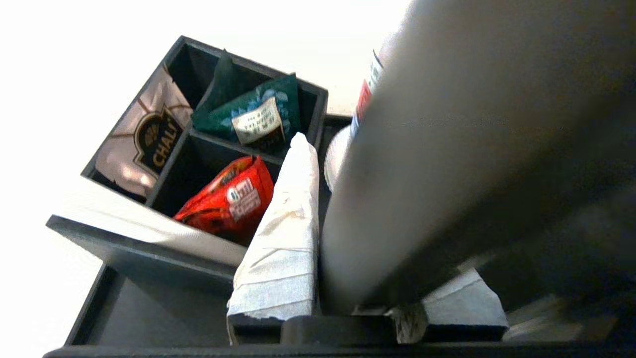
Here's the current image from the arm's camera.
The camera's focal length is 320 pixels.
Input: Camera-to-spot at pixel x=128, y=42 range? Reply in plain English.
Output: Estimated at 322mm.
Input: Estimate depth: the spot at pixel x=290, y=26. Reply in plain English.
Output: The depth is 361mm.
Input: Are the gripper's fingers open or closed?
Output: It's hard to tell from this view.
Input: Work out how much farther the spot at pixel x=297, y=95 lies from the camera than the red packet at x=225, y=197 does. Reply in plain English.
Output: 40mm more distance.
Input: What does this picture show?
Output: A close view from a gripper with pale, tape-like wrapping on its fingers shows a dark divided tray holding small packets on a pale surface, with a large blurry dark object blocking much of the right side.
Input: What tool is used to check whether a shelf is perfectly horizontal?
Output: A spirit level
